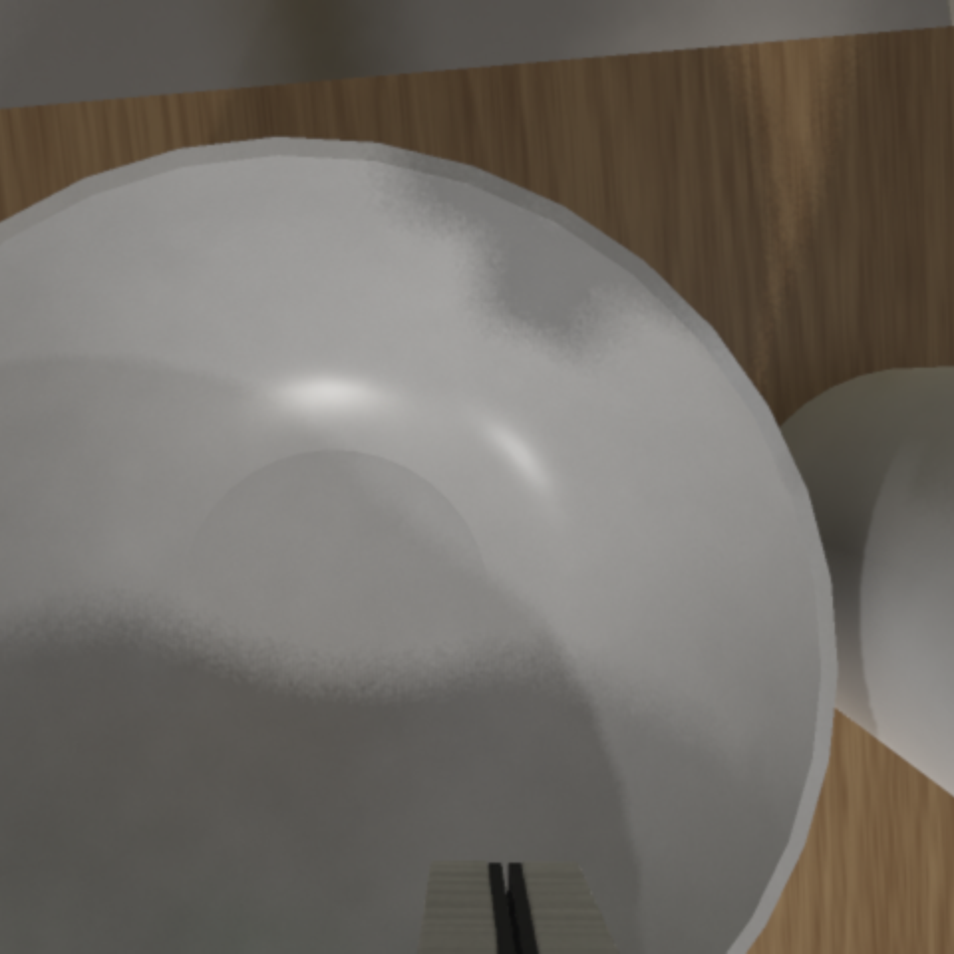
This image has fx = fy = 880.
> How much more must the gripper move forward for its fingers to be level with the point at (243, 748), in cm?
around 10.3 centimeters
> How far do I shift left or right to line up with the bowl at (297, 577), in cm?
4.4 centimeters to the left
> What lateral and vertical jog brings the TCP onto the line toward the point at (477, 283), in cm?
0.0 centimeters to the left, then 9.7 centimeters up
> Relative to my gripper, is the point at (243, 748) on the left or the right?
left
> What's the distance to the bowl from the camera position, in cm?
around 22.1 centimeters
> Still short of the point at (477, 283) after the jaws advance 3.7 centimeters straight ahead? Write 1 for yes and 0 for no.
1
